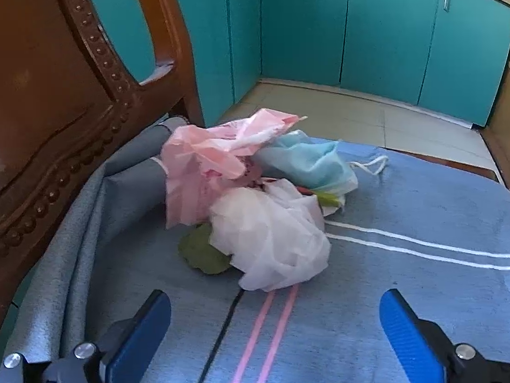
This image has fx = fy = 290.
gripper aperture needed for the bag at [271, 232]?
Roughly 68 millimetres
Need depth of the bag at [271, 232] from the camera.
Roughly 155 millimetres
